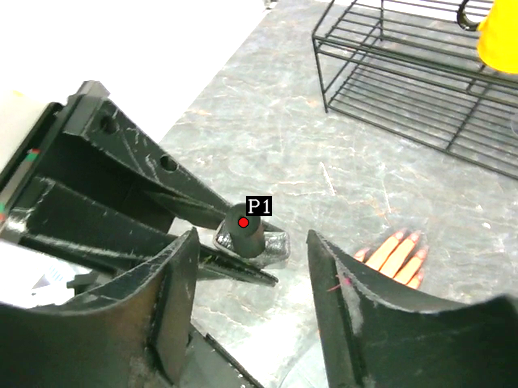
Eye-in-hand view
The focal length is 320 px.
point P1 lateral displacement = left: 4 millimeters
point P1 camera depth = 132 millimeters
